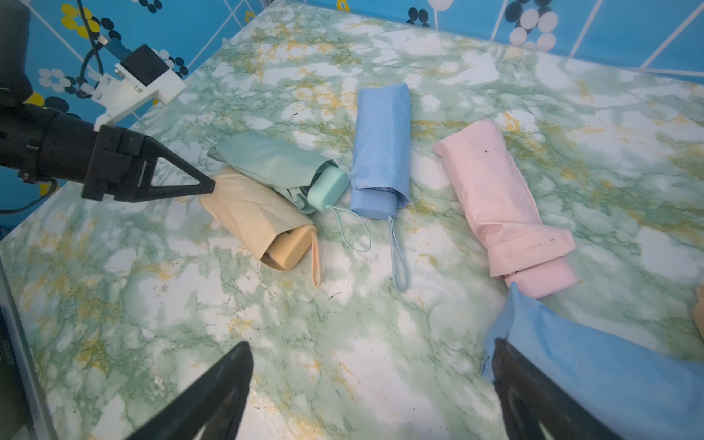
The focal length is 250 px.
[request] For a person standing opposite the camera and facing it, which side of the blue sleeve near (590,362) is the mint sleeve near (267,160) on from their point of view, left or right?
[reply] Right
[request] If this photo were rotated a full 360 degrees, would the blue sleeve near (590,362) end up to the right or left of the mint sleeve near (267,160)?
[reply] Right
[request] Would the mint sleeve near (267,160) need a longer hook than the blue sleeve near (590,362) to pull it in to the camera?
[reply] Yes
